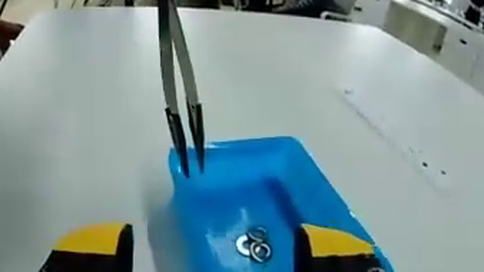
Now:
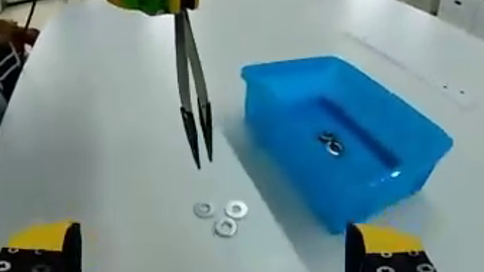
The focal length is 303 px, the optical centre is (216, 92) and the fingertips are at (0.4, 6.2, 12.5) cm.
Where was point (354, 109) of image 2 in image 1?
[300, 199]
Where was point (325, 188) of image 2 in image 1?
out of view
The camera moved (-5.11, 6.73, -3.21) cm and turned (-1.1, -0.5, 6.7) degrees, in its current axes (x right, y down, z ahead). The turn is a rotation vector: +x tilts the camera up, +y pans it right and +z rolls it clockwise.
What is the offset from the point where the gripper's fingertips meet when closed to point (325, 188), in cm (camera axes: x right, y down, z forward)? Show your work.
Match in image 1: out of view, so can't triangulate
Depth ≈ 18.2 cm
Right of the camera ≈ 7.2 cm
Down from the camera ≈ 6.3 cm
Offset = (right, down, depth) - fingertips = (7.2, 6.3, 18.2) - (0.4, 6.2, 12.5) = (6.8, 0.1, 5.7) cm
Between the fingers? no
